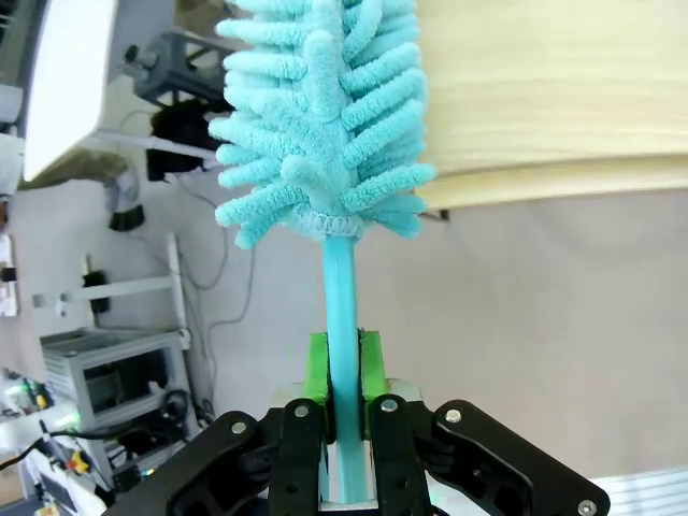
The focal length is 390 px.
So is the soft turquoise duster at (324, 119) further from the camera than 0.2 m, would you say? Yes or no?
No
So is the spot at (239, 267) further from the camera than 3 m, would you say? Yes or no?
No
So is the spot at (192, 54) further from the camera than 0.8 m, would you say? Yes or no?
Yes
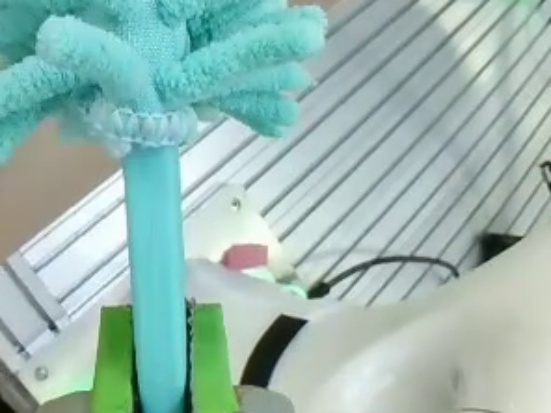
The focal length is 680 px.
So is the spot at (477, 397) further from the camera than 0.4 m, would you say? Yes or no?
No
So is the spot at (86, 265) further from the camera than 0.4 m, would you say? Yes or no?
Yes
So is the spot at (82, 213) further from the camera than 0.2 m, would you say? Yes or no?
Yes
